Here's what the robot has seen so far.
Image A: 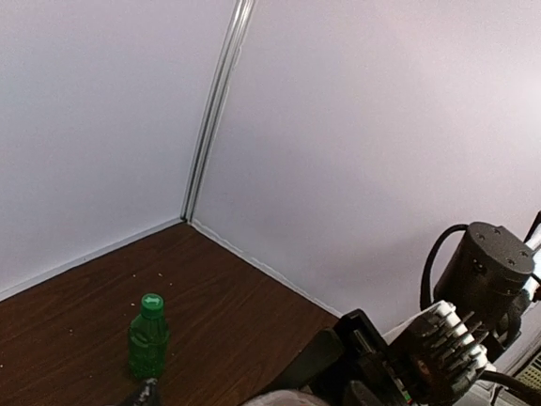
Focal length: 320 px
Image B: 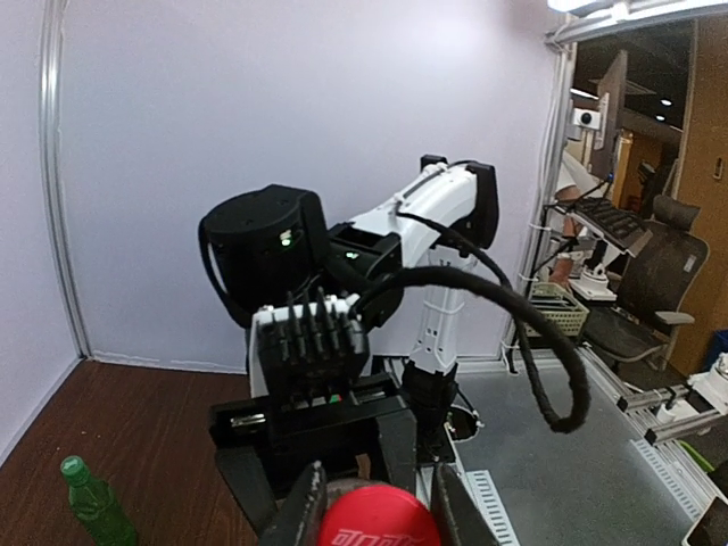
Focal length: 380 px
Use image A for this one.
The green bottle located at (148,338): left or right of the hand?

left

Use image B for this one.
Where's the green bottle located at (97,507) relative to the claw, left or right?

left

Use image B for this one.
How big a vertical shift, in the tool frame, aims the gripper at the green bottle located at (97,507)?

26.8 cm down

